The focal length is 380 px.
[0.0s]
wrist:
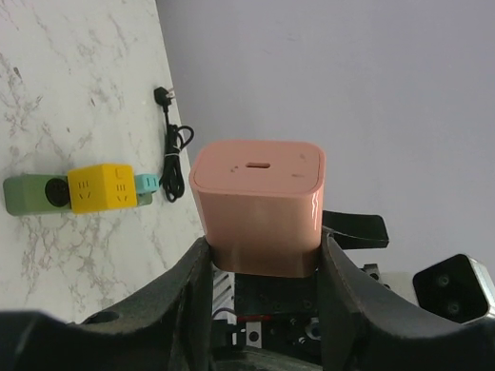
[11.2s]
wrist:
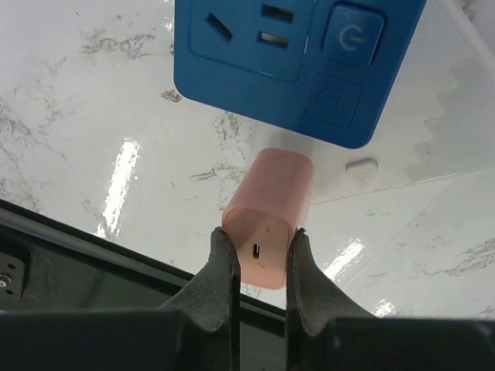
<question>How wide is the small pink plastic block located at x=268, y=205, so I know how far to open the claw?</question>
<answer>0.027 m or so.</answer>
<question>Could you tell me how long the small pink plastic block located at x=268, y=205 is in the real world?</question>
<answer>Best guess, 0.057 m.</answer>
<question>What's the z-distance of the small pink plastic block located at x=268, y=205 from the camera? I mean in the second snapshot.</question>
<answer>I'd estimate 0.133 m.</answer>
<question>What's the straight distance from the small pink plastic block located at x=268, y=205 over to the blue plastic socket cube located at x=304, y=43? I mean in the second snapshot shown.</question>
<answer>~0.059 m</answer>
